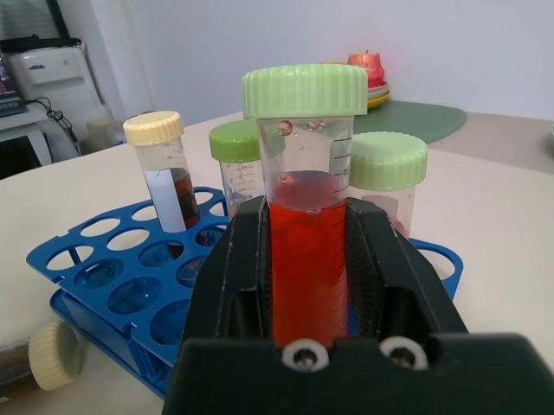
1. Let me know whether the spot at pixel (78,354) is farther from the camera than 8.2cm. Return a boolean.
true
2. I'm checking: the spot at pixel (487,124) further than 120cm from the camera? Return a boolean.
false
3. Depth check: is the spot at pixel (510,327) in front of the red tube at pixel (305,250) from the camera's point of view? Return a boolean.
false
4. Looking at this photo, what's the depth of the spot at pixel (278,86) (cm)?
approx. 7.6cm
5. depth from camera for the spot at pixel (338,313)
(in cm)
approx. 10.9cm
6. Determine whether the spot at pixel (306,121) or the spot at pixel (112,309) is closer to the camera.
the spot at pixel (306,121)
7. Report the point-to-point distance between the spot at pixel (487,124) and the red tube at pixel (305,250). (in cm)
approx. 52.3cm
